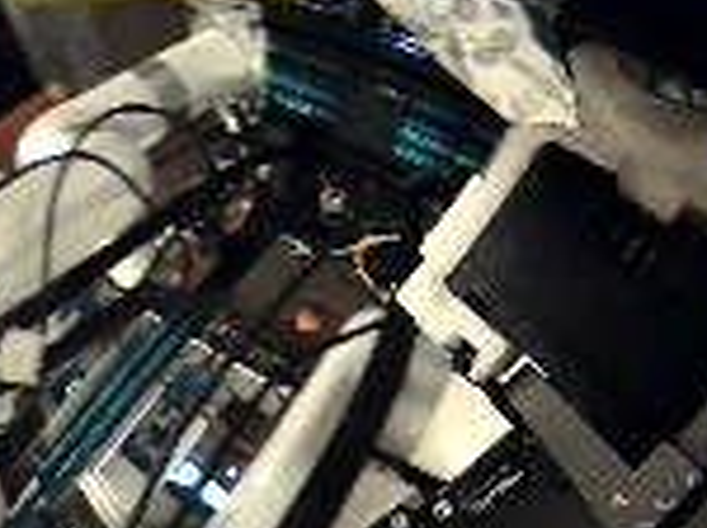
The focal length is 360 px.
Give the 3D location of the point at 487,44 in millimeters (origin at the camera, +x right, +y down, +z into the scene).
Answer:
(117, -184, 267)

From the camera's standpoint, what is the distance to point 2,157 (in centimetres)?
158.9

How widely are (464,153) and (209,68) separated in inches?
13.18

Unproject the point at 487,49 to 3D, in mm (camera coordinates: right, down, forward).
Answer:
(118, -181, 271)

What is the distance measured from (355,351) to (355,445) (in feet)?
0.210

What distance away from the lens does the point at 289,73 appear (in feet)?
1.456

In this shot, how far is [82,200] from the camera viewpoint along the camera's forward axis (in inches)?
9.82

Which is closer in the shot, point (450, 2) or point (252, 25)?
point (450, 2)

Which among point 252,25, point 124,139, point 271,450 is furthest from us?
point 252,25

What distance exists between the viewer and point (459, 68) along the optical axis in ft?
0.966

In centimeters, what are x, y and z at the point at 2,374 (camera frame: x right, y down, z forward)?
(-21.3, 6.9, 15.1)

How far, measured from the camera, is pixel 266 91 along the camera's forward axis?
48.6 centimetres

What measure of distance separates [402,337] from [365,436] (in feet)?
0.234

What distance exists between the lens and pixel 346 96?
0.438m

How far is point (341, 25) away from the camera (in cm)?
37.0

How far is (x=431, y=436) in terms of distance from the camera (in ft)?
0.700

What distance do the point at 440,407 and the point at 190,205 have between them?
28.0 centimetres

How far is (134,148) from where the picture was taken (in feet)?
0.952

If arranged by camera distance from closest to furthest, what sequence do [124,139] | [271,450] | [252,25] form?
[271,450] < [124,139] < [252,25]

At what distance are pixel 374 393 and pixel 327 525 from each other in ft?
0.257

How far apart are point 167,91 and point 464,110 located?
1.116 feet

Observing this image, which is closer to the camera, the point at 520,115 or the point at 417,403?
the point at 417,403

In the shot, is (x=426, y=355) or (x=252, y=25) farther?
(x=252, y=25)
